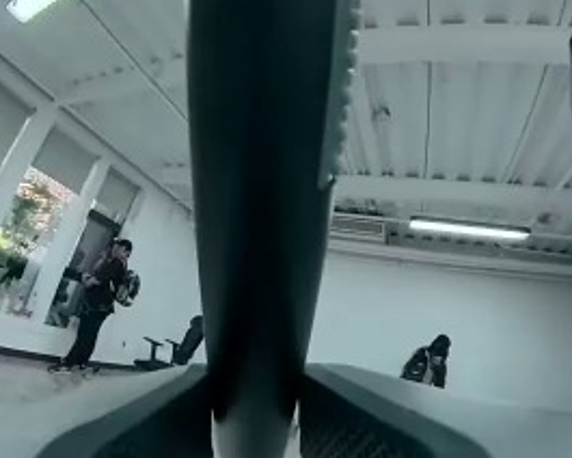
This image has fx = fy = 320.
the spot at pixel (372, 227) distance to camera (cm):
399.6
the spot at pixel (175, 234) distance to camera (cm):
491.4
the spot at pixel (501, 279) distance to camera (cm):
388.3
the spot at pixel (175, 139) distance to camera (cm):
345.2
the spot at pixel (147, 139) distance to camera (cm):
359.8
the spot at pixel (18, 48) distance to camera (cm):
221.9
